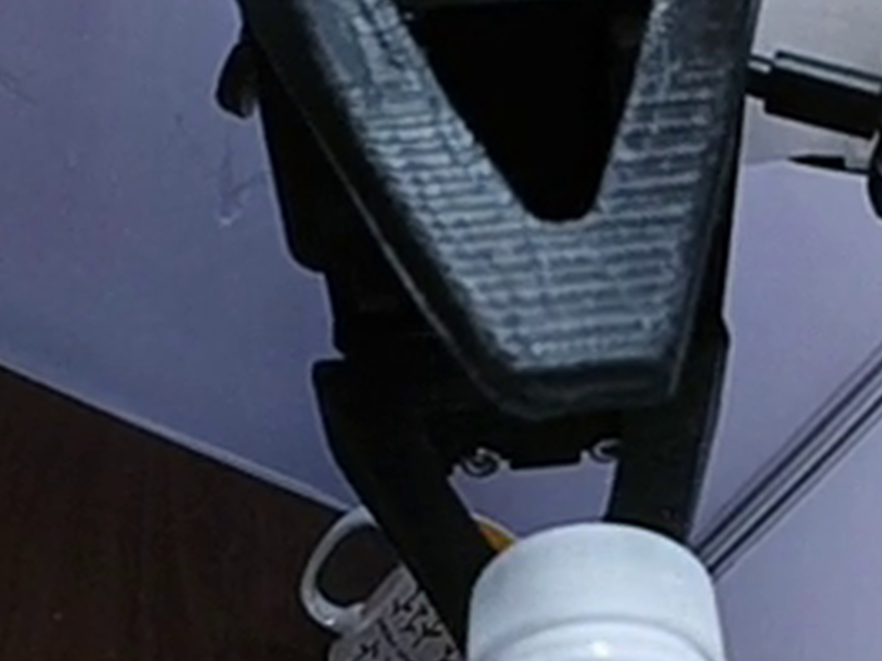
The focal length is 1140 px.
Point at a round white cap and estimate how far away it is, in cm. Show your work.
Pixel: (575, 575)
Endpoints: (475, 604), (716, 594)
Apparent size = √((716 - 475)² + (604 - 594)²) = 241 px
Real size ≈ 2.3 cm
Distance = focal length · real size / apparent size = 1140 · 2.3 / 241 = 10.9 cm
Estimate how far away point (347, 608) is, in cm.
64.4
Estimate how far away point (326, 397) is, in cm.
16.9
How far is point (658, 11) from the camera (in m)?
0.110
